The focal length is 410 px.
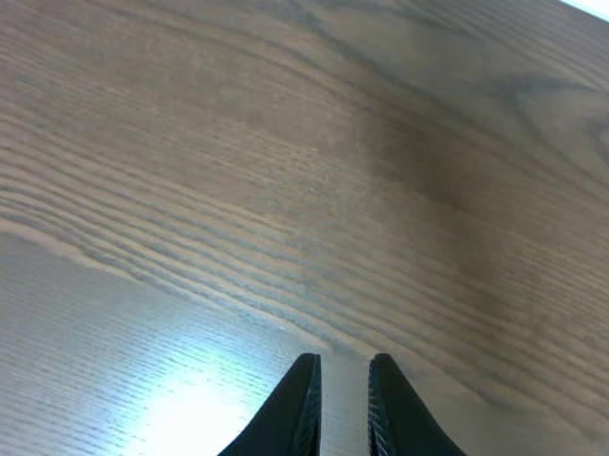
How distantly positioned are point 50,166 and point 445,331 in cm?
33.3

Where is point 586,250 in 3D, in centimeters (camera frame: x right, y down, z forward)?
(24.0, 1.9, 32.8)

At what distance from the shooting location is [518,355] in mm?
322

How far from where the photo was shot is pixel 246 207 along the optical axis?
0.329 metres

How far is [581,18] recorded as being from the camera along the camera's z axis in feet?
1.121

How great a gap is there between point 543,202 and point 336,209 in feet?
0.578

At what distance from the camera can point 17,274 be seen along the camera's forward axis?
324 mm

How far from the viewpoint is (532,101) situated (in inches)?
13.24

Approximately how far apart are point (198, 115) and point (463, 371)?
0.966 ft

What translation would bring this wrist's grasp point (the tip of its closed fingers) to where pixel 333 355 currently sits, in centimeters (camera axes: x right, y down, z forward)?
(1.5, 6.6, 22.7)

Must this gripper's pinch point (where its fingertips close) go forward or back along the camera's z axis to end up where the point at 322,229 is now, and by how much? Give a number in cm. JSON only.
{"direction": "forward", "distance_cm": 23.3}

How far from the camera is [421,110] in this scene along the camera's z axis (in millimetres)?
335

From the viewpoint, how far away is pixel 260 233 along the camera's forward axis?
0.327 m

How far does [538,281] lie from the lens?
1.070 ft

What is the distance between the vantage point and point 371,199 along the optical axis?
1.081 ft

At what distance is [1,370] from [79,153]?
0.169 metres

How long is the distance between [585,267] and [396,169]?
0.182 meters

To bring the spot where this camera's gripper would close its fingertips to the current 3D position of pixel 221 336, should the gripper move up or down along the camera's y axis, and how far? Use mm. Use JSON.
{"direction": "down", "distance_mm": 49}

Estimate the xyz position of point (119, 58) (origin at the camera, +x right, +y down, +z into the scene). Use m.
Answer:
(-0.144, -0.133, 0.336)

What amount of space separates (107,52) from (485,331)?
1.229ft

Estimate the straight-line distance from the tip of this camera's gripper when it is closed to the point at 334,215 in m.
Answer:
0.238

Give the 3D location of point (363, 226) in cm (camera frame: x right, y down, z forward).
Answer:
(4.8, -0.1, 32.8)
